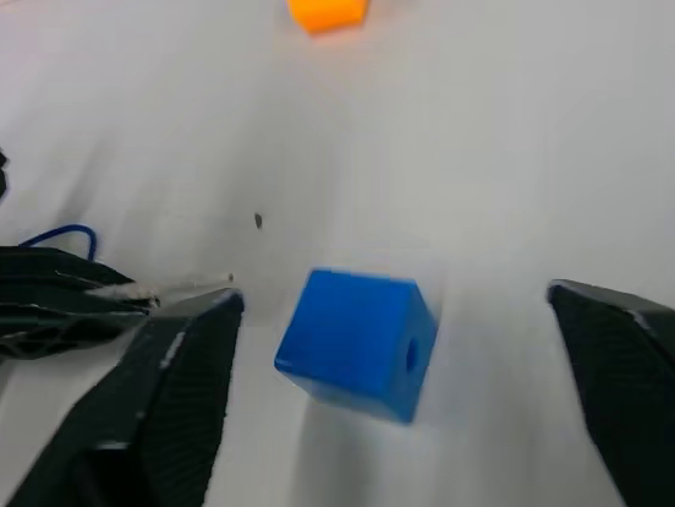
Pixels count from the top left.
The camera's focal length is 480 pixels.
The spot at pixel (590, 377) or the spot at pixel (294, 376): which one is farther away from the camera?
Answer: spot at pixel (294, 376)
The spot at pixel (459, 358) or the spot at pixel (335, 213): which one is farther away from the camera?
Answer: spot at pixel (335, 213)
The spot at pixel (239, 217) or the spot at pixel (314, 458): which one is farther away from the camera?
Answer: spot at pixel (239, 217)
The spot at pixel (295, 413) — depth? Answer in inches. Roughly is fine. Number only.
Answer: 6
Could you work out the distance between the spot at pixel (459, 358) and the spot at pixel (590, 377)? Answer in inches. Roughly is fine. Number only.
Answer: 2
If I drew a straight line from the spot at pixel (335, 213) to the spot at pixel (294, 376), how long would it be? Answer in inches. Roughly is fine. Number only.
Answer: 3
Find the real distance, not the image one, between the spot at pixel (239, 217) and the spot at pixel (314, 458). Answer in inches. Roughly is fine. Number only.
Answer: 4
